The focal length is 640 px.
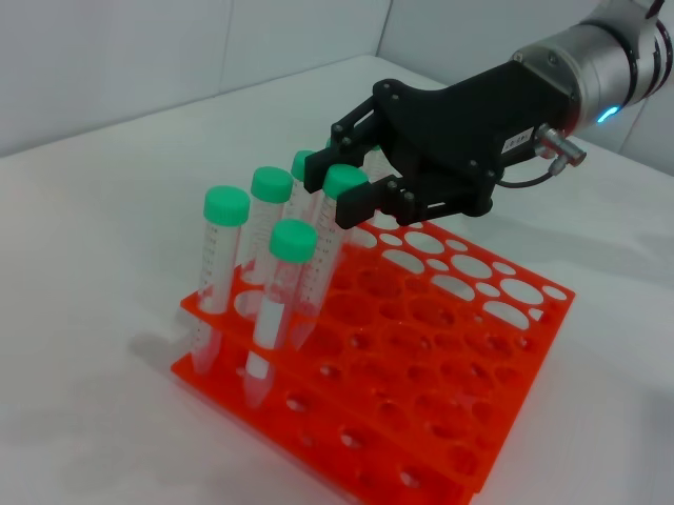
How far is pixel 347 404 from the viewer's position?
28.7cm

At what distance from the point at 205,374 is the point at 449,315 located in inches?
5.68

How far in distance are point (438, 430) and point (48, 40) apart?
39.9cm

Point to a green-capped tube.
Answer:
[335,225]

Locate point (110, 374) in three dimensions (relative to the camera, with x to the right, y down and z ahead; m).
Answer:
(-0.109, 0.059, 0.320)

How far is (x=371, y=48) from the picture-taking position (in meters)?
0.98

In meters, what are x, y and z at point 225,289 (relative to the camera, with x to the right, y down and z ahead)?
(-0.048, 0.016, 0.293)

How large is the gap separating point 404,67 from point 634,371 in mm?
670

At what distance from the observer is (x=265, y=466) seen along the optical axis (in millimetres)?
299

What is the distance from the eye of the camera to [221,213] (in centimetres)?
26.0

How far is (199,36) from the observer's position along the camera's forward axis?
0.63m

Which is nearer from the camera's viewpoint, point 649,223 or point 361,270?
point 361,270

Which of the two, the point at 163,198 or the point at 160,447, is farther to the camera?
the point at 163,198

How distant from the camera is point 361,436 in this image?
32.1 centimetres

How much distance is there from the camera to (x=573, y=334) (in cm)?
46.7

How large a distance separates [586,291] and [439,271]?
171mm

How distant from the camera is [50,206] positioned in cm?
42.6

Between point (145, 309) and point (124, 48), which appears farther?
point (124, 48)
